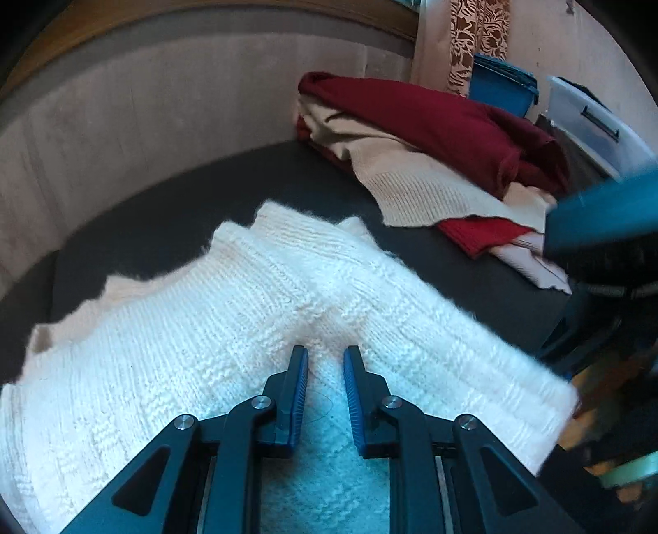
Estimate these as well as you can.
What's the z-distance of pixel (370,146) from the camera in m? Digits only.
0.271
Compare pixel (152,181) with pixel (209,331): which one is closer to the camera?
pixel (209,331)
Which is at a greater distance from the camera, pixel (278,350) or pixel (322,256)?
pixel (322,256)
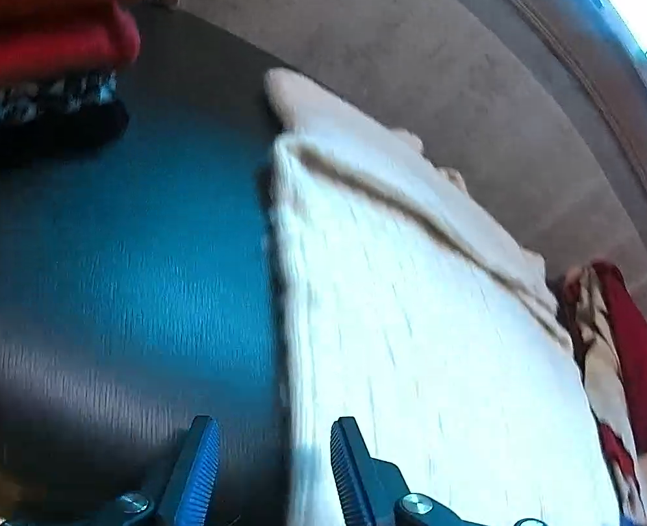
What's the z-distance of pixel (3,325) from the camera in m? Digits only.
0.104
Compare pixel (143,293) with pixel (202,163): which one is closer to the camera?
pixel (143,293)
Which is at a greater distance from the camera, pixel (429,231) or pixel (553,495)?
pixel (429,231)
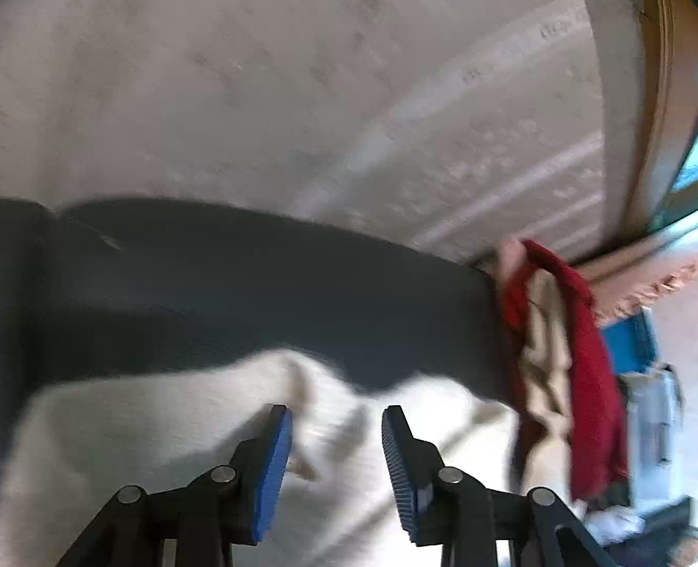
What's the z-distance of pixel (550,354) from the camera in m? Digits only.
0.339
Compare pixel (241,75) with pixel (85,396): which one is closer to the camera?
pixel (85,396)
Which is at a greater distance from the camera, pixel (279,430) or pixel (390,85)?
pixel (390,85)
